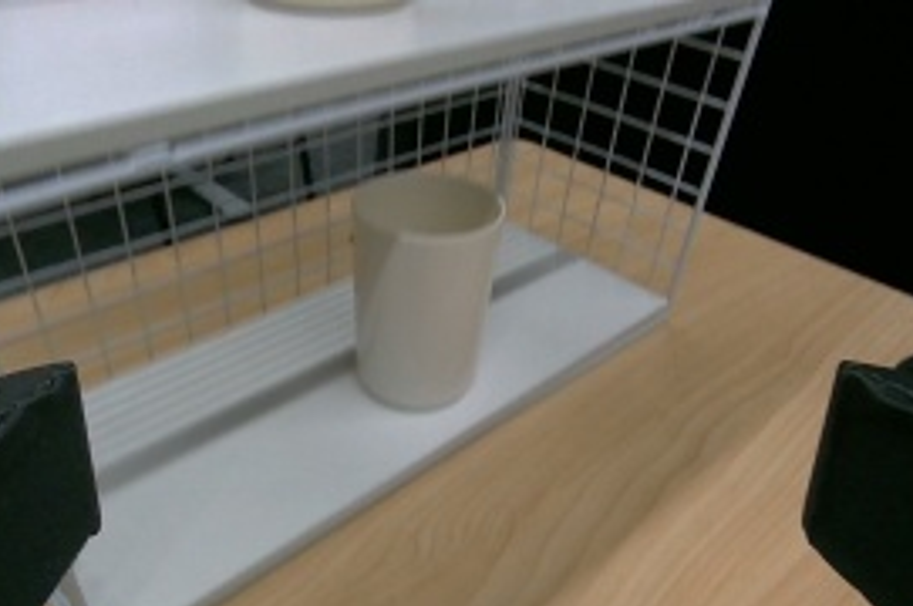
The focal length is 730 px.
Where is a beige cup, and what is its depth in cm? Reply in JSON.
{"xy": [419, 291], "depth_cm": 33.0}
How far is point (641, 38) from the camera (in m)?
0.313
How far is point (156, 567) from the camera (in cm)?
30.3
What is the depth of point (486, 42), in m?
0.245
